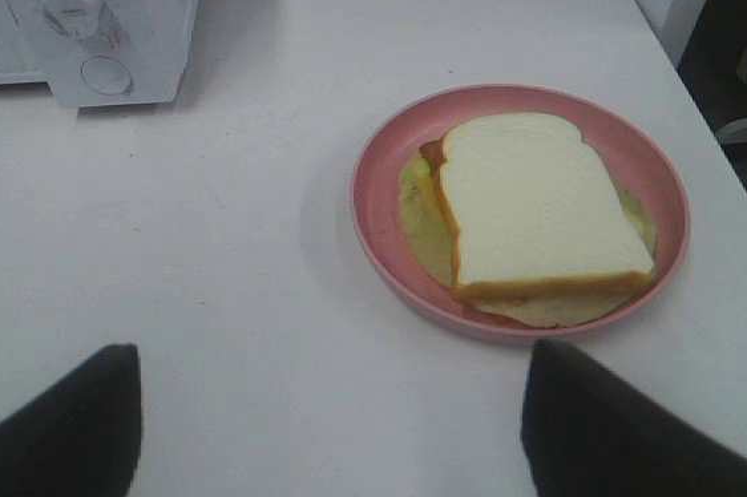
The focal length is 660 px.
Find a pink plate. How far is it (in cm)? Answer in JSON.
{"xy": [371, 189], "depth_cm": 45.3}
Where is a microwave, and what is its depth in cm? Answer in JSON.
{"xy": [67, 4], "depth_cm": 43.6}
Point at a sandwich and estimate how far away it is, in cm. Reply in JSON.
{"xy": [537, 203], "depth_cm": 39.3}
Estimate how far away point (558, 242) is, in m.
0.38
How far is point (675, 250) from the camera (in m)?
0.39
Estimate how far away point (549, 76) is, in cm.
54.3
